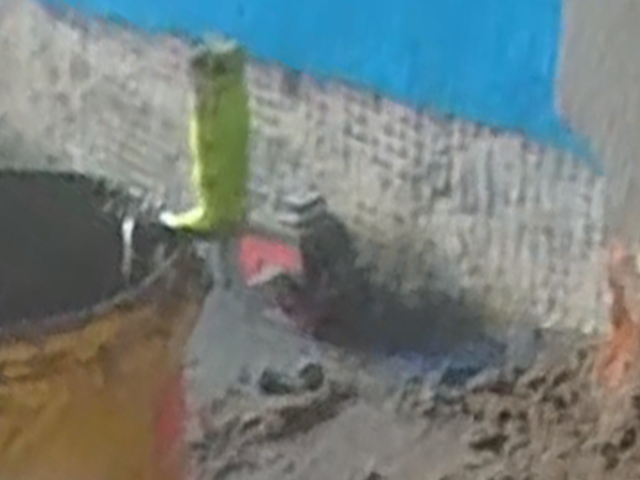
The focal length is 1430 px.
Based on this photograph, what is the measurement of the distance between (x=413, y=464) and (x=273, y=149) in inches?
14.49

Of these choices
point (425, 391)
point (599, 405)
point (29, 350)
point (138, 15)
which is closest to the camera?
point (29, 350)

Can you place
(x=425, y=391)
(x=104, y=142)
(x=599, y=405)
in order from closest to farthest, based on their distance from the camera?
1. (x=599, y=405)
2. (x=425, y=391)
3. (x=104, y=142)

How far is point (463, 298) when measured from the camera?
115.4cm

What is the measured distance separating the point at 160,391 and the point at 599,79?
15.53 inches

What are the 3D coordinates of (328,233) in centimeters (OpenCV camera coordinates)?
(0.8, -0.5, 121.5)

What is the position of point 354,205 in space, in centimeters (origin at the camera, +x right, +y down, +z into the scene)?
(3.1, -3.1, 128.7)

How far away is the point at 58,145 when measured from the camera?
1.514 m

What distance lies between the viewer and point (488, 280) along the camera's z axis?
1140 mm

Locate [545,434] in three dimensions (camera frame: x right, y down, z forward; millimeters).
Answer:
(169, 146, 1061)

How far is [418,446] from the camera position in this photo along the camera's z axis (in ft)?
3.620

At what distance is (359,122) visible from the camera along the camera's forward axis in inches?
48.45

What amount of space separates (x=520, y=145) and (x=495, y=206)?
7.3cm

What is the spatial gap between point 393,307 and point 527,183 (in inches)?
6.22

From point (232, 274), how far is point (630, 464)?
1.565 feet

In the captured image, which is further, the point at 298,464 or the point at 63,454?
the point at 298,464

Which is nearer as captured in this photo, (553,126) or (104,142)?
(553,126)

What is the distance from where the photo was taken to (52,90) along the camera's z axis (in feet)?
4.836

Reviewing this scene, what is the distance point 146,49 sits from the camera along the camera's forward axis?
137.2 cm

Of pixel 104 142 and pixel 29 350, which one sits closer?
pixel 29 350

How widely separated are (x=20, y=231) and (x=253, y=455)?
26.5 centimetres

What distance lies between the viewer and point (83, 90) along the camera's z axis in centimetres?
144.5

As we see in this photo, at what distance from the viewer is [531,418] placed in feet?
3.570
